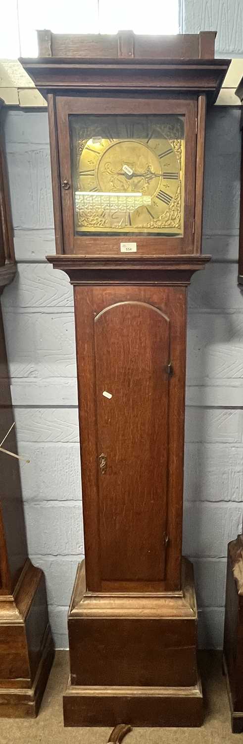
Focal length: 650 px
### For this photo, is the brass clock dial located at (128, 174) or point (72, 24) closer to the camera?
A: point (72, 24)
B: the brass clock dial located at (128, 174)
B

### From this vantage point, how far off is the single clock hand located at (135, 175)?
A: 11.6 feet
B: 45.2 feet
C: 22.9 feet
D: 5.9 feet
D

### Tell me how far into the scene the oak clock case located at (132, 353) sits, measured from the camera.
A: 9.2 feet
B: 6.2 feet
B

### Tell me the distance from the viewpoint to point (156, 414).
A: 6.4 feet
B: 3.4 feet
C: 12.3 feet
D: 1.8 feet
A

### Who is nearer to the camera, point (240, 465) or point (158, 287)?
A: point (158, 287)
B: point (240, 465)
A

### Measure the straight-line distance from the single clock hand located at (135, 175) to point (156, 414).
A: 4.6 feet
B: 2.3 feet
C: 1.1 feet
B

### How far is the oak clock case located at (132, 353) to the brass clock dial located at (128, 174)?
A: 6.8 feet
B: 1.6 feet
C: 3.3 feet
B

